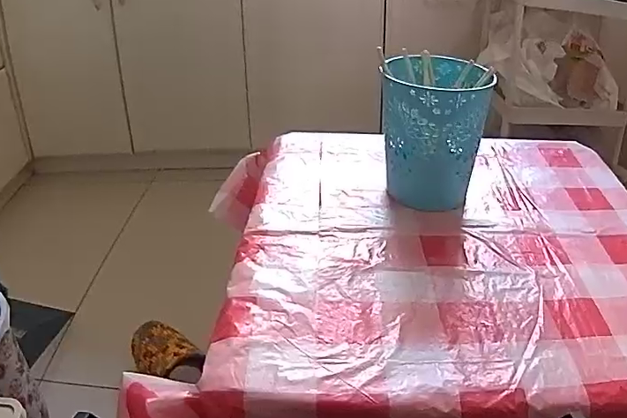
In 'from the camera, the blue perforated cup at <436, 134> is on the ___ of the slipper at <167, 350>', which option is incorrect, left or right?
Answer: left
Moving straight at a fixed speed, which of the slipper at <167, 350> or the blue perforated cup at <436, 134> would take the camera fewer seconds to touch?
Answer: the blue perforated cup
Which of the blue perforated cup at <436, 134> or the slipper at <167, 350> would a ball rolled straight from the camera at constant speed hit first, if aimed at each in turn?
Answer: the blue perforated cup
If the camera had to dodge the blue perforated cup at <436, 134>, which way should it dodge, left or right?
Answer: left
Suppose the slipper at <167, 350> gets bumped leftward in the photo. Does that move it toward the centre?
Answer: no
